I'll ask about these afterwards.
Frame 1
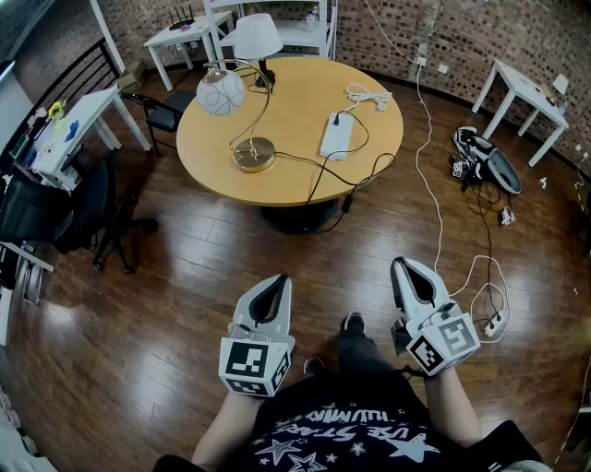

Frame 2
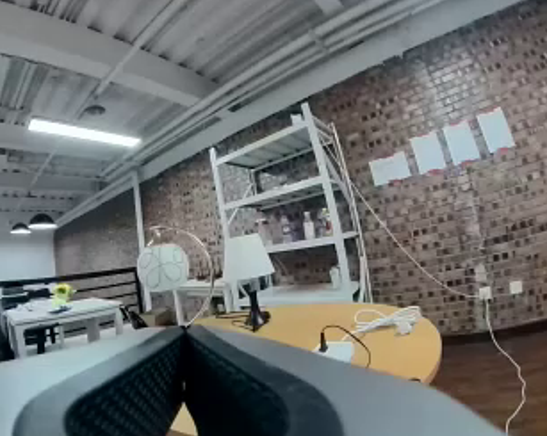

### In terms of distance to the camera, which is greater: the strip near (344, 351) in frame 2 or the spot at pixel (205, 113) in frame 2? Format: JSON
{"estimate": "spot at pixel (205, 113) in frame 2"}

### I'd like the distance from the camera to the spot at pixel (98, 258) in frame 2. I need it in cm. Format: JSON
{"estimate_cm": 418}

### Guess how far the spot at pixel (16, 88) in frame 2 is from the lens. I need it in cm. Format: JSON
{"estimate_cm": 152}

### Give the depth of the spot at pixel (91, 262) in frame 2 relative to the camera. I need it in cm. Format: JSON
{"estimate_cm": 432}

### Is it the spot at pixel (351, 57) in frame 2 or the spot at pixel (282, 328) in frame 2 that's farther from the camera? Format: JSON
{"estimate": "spot at pixel (351, 57) in frame 2"}

